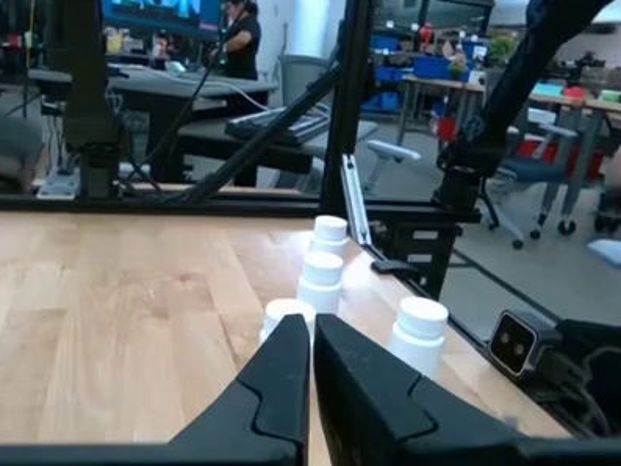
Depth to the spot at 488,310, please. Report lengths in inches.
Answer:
about 97.9 in
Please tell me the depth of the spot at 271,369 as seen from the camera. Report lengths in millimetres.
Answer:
about 77 mm
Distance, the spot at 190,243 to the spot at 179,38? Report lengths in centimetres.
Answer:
about 102.6 cm
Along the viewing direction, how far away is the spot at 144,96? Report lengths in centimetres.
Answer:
about 106.9 cm
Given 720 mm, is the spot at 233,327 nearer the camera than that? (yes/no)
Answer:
yes
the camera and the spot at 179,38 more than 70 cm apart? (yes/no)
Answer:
yes
